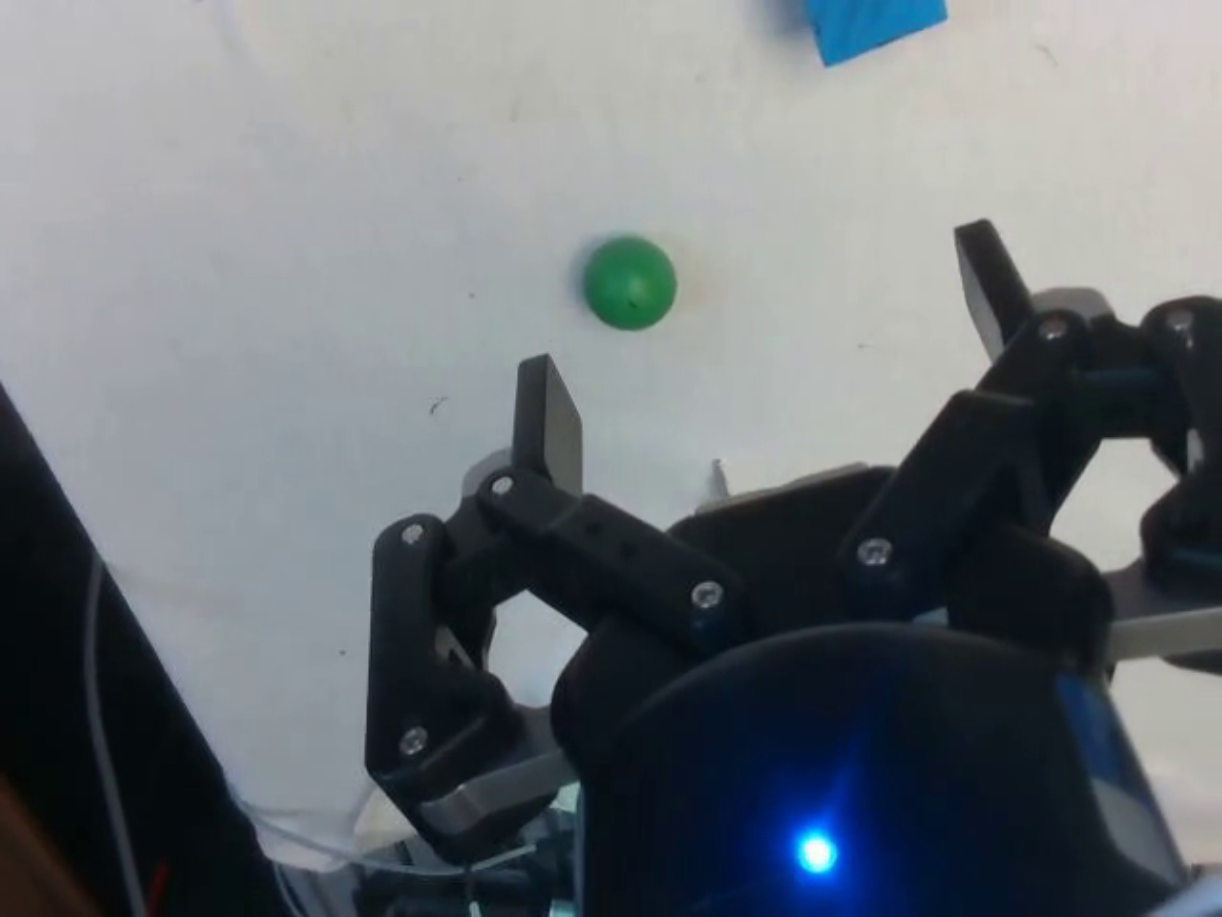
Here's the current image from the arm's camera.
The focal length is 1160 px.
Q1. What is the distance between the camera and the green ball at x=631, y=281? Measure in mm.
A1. 534

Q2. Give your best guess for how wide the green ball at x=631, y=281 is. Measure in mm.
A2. 44

